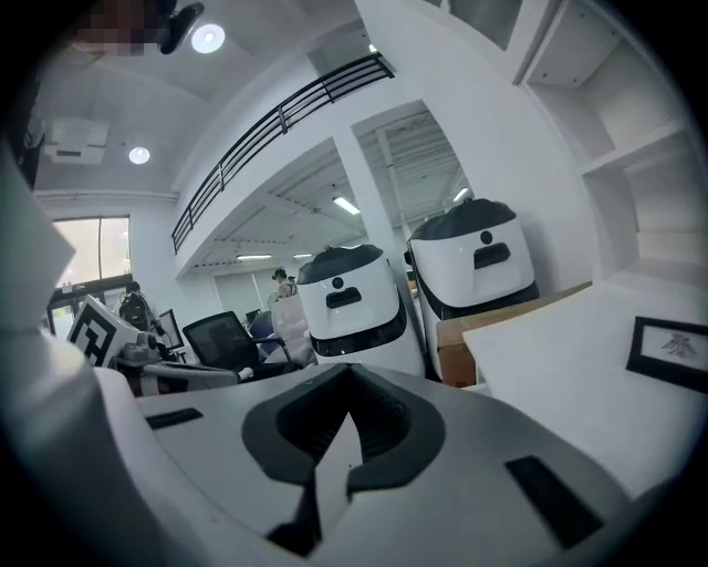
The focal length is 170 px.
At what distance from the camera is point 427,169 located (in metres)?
3.06

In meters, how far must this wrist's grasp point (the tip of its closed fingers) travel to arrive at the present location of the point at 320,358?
0.83

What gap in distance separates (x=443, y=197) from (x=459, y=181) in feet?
3.64

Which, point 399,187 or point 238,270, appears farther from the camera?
point 238,270

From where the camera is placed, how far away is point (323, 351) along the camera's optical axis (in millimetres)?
819

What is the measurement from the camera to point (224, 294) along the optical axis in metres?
4.71

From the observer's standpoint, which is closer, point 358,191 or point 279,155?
point 358,191

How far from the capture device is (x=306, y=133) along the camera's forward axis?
4.903 ft

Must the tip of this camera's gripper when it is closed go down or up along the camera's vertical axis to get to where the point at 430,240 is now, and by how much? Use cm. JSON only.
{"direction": "up", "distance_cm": 22.0}

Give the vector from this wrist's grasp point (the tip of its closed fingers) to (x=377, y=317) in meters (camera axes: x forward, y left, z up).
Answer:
(0.656, -0.124, -0.120)

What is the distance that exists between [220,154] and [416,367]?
4578 mm

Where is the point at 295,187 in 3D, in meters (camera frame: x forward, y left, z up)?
(2.583, 0.980, 1.595)

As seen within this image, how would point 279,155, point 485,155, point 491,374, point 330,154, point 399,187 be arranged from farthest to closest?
point 399,187 > point 330,154 > point 279,155 > point 485,155 > point 491,374

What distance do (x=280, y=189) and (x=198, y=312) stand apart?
4.23 m

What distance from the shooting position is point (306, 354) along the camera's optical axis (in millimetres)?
1338

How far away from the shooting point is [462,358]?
0.39 metres

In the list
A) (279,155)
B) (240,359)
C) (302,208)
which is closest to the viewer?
(240,359)

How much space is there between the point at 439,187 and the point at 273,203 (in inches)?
172.97

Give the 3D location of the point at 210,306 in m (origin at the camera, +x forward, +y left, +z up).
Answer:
(4.174, 4.349, -0.798)

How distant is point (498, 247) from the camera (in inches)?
21.11

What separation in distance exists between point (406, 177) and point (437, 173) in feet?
2.75

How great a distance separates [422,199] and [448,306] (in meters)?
5.29

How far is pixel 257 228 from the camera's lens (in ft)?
11.54

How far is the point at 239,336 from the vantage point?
1.23 metres

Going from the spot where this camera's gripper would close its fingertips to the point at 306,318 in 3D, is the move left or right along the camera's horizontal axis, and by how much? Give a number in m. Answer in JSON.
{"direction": "left", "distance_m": 0.238}

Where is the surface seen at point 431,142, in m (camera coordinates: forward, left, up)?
(2.126, -1.301, 2.266)

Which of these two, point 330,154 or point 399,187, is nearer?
point 330,154
